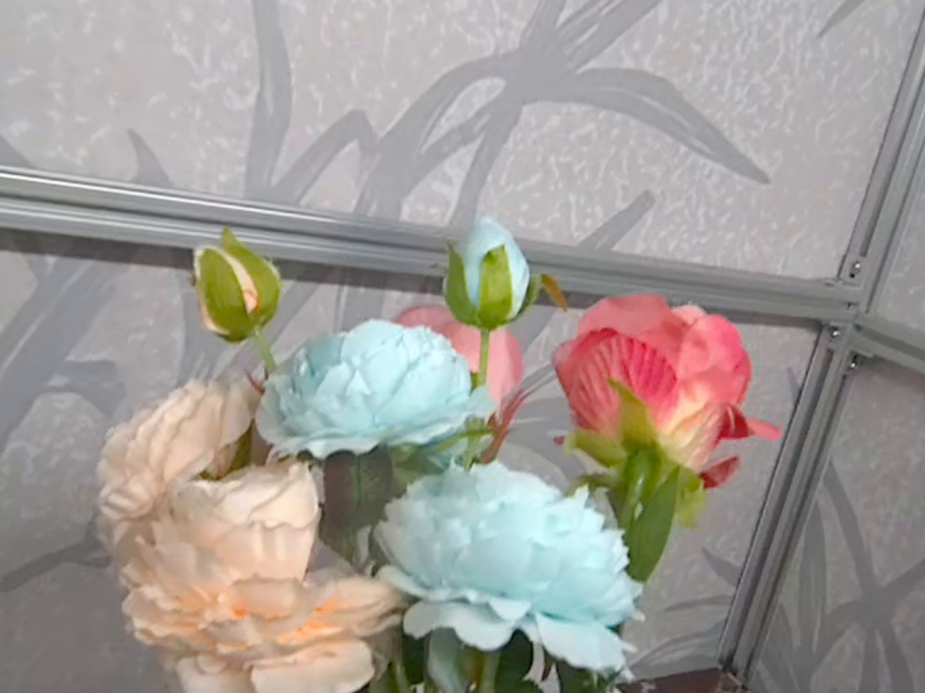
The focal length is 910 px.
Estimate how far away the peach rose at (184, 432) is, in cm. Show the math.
Physical span ≈ 6.1 cm
Edges: (97, 515), (242, 378)
Span in the image = √((242 - 97)² + (515 - 378)²) = 199 px
Depth = focal length · physical span / span in the image = 910 · 6.1 / 199 = 27.9 cm
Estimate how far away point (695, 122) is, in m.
0.770
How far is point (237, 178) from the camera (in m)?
0.609
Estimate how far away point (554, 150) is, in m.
0.717
